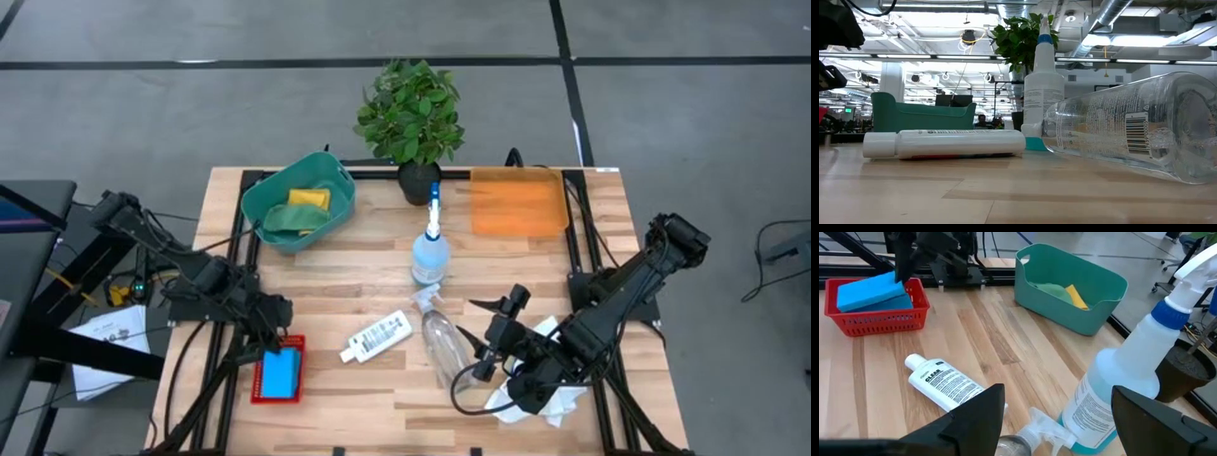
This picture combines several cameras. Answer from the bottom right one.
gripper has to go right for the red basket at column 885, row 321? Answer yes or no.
no
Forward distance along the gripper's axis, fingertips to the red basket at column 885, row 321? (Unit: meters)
Around 0.314 meters to go.
